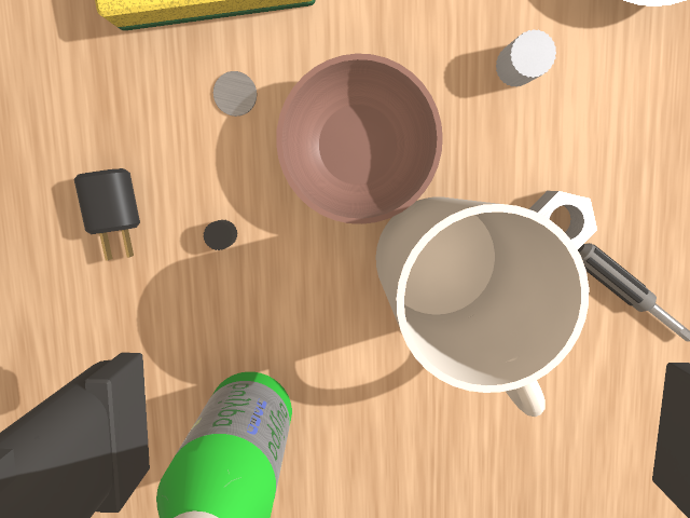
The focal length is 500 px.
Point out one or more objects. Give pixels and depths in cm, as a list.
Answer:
- cap (220, 234): 28.6 cm
- coin (235, 93): 28.7 cm
- nut (576, 210): 28.9 cm
- bowl (359, 138): 28.9 cm
- charger (108, 205): 27.8 cm
- mug (484, 294): 29.8 cm

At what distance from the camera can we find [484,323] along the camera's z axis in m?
0.27

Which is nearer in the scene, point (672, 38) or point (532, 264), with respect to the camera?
point (532, 264)

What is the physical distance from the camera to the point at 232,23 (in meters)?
0.28

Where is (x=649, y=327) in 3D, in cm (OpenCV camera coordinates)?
(18.9, 4.3, 31.1)

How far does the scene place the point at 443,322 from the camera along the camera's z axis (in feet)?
0.94

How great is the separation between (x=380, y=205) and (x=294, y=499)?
19.9cm

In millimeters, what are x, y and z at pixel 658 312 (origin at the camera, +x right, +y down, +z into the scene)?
(187, 32, 299)

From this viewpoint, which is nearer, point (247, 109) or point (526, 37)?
point (526, 37)

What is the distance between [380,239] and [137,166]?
0.489ft

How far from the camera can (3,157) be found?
0.961 feet

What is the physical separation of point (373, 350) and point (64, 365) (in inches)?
7.59

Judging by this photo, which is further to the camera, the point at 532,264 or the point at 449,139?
the point at 449,139

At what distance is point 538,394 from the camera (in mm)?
214

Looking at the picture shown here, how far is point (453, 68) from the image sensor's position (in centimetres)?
28.8

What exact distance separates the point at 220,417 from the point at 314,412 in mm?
80

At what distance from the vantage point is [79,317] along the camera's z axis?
1.008 feet

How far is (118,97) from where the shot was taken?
11.36 inches
